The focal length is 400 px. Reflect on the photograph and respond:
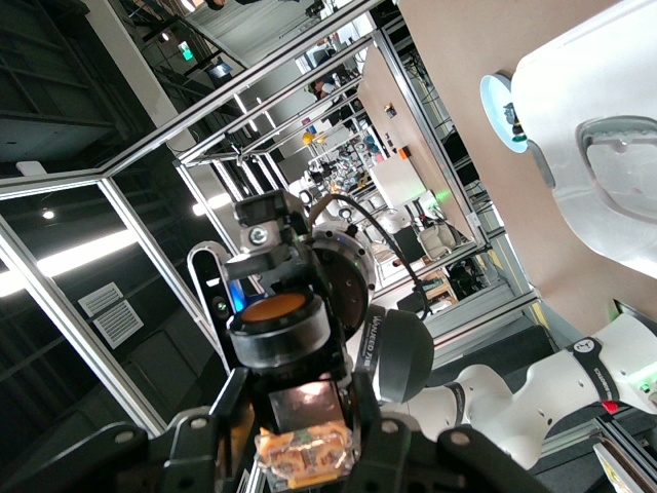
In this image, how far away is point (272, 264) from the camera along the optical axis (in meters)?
0.175

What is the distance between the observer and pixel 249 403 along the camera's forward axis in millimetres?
152

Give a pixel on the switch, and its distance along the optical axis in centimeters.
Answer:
(305, 452), 14.1 centimeters

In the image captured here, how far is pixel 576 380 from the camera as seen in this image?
0.776m

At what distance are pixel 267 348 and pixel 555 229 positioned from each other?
39.97 inches

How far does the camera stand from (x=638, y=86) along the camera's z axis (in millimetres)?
266

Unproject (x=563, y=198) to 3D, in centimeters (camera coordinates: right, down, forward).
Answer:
(26.7, -5.7, 45.5)

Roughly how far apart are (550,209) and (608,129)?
676 mm

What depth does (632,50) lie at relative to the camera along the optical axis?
0.254 meters

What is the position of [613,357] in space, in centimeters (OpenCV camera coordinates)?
(55.2, 21.5, 76.9)

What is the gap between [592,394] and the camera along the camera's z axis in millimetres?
775

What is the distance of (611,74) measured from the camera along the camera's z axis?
0.926ft

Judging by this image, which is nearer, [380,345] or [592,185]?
[380,345]

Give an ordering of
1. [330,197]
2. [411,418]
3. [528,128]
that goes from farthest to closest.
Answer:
1. [528,128]
2. [330,197]
3. [411,418]

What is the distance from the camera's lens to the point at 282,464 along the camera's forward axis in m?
0.141

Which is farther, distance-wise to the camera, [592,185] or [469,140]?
[469,140]

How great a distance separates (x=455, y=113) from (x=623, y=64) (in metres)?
1.057

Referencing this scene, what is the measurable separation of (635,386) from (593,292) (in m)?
0.249
